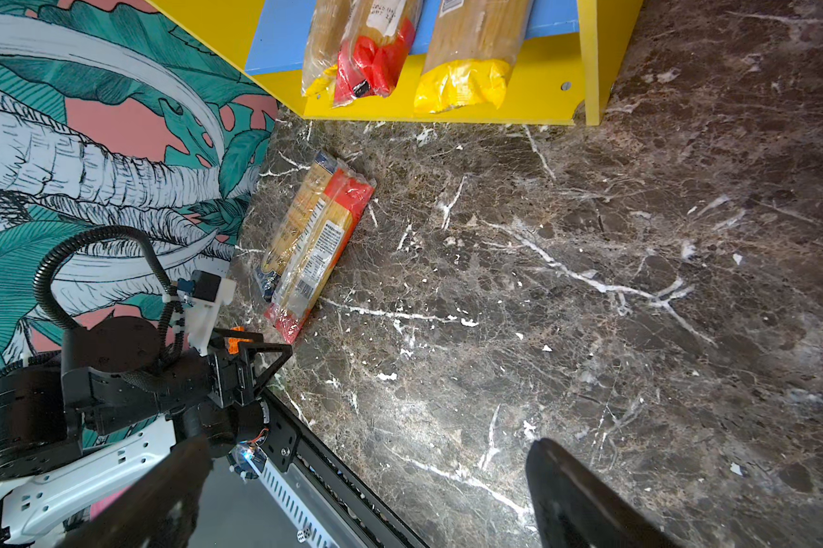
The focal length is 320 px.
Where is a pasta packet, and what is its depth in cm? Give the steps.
Location: (485, 8)
Edge pixels: (433, 32), (516, 55)
Apparent size = sqrt((516 - 433)**2 + (55 - 32)**2) = 86 px
True size ~ 7.4 cm
Distance from the camera = focal length * true size / apparent size = 320 * 7.4 / 86 = 27.5 cm
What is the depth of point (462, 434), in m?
0.376
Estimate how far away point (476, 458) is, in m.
0.364
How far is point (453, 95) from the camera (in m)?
0.268
